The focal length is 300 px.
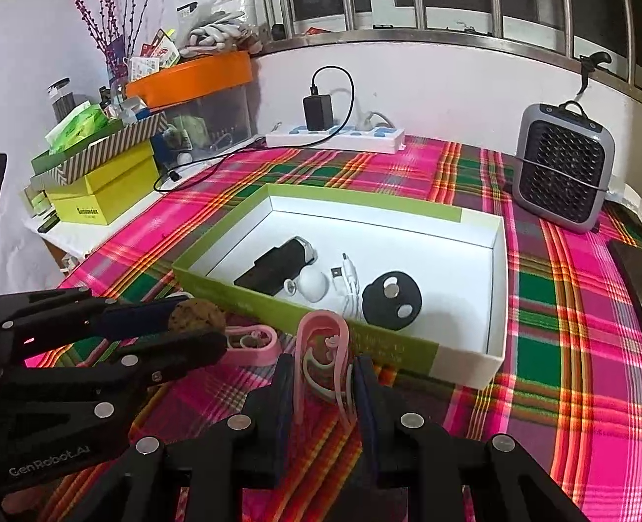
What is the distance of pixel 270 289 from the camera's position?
8.92 inches

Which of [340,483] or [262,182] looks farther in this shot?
[262,182]

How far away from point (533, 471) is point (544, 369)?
14.5 centimetres

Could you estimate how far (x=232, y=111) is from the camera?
1.941 feet

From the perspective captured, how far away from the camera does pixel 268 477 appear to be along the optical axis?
6.2 centimetres

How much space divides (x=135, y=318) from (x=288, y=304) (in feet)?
0.290

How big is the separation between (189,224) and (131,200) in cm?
20.4

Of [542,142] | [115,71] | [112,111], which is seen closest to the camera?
[542,142]

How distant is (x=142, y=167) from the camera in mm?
458

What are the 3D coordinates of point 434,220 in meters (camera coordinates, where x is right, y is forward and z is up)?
(0.103, 0.261, 0.038)

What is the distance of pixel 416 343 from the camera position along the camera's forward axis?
150 millimetres

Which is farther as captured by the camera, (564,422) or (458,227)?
(458,227)

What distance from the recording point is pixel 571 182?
0.238m

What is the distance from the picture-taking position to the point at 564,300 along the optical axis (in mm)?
193

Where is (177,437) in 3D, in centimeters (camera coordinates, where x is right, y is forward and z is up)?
(-9.0, 14.8, -10.7)

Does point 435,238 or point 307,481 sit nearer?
point 307,481

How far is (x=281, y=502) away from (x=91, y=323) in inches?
5.33

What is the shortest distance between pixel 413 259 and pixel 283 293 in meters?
0.112

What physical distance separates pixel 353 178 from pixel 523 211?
227 millimetres

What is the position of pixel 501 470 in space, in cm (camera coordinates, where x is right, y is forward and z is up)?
(4.4, 5.0, -4.9)

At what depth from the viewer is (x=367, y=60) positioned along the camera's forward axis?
492 mm

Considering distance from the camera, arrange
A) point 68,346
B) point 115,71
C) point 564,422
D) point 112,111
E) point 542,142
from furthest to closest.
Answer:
1. point 112,111
2. point 115,71
3. point 542,142
4. point 68,346
5. point 564,422

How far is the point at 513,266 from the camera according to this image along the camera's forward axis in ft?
0.764
